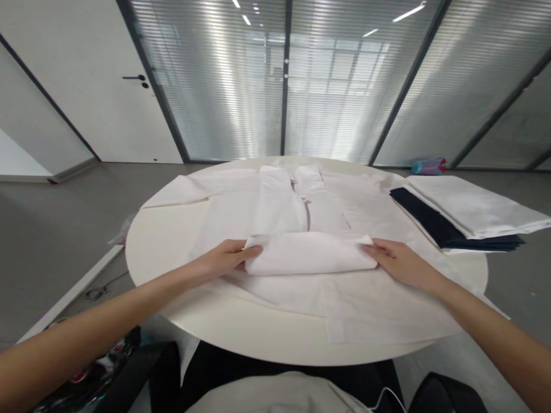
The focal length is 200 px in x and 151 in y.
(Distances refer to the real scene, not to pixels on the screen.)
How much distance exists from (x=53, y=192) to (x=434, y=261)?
3.096 metres

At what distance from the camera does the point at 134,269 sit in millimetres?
370

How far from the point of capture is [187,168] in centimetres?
244.1

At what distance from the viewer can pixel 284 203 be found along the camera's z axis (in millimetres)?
483

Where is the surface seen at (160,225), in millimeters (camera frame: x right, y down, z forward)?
(-244, 54, 444)

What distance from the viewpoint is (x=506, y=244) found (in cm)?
33.6

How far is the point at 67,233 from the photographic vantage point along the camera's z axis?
5.982ft

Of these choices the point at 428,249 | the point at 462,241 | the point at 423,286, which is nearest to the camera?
the point at 423,286

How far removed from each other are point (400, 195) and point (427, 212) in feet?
0.323

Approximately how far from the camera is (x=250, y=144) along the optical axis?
5.358 m

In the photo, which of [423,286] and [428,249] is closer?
[423,286]

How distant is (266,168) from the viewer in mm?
630

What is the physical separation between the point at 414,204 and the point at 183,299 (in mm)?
517

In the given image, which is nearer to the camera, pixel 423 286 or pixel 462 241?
pixel 423 286

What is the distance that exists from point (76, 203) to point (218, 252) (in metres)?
2.500

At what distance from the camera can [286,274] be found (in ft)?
1.040

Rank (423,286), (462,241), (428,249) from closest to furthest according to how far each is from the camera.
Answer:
(423,286)
(462,241)
(428,249)

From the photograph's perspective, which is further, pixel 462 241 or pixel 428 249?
pixel 428 249

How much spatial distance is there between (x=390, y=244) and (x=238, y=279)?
0.836 feet

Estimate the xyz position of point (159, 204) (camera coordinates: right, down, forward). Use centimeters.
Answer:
(-28.5, -0.6, 51.7)

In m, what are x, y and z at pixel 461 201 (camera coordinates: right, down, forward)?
(0.374, -0.014, 0.370)

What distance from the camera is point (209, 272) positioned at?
0.877 feet

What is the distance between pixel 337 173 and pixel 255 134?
5387mm
